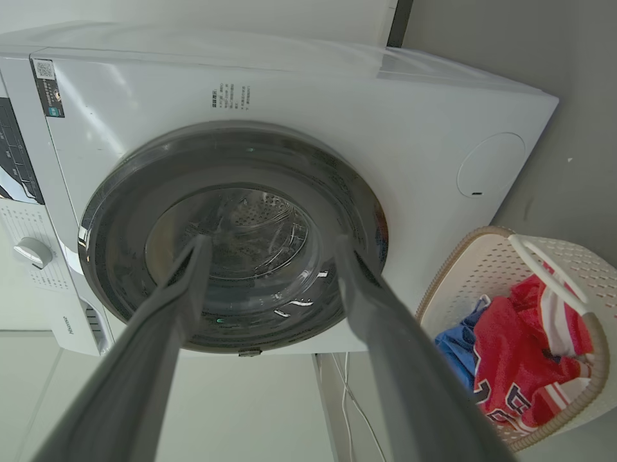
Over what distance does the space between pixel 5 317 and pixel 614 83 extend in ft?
6.693

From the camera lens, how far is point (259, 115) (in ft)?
1.320

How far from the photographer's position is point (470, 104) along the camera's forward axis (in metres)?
0.463

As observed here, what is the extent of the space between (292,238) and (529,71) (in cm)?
49.6

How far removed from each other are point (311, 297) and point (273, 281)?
0.288 ft

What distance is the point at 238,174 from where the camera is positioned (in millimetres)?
412

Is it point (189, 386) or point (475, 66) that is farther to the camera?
point (189, 386)

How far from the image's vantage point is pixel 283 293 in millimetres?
655

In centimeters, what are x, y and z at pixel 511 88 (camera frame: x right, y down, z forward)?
(29.1, -20.6, 48.8)

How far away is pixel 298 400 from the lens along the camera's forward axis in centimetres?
138.8

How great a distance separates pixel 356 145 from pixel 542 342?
39.0 centimetres

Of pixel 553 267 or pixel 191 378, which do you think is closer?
pixel 553 267

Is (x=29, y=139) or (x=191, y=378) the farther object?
(x=191, y=378)

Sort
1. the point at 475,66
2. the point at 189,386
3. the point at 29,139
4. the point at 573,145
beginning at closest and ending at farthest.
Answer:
the point at 29,139 < the point at 573,145 < the point at 475,66 < the point at 189,386

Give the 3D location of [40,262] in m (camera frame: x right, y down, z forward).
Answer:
(-0.433, 0.051, 0.461)

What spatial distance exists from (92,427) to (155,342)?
21mm

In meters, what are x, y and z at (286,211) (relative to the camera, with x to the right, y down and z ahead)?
(-0.039, -0.035, 0.558)

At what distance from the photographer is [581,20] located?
0.487m

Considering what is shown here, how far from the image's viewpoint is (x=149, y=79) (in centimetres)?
34.7

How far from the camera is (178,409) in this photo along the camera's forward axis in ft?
4.052

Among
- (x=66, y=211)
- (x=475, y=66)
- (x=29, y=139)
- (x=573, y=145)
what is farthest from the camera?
(x=475, y=66)

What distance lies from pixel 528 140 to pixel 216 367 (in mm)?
1403

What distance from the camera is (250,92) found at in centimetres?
38.2
